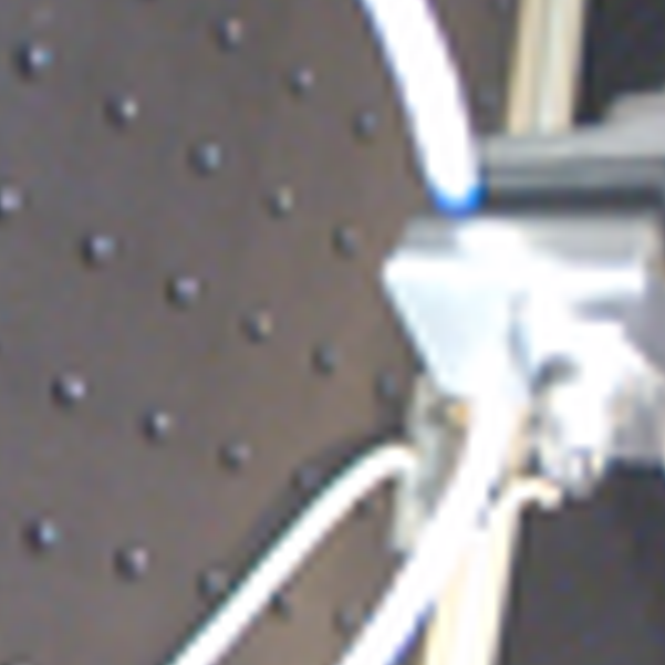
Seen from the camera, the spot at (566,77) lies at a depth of 39cm.
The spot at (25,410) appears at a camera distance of 23cm.
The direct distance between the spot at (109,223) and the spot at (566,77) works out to 20cm.
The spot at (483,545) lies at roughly 35cm from the camera.
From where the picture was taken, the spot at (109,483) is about 24cm away.
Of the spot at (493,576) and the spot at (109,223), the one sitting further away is the spot at (493,576).
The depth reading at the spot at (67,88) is 23cm.
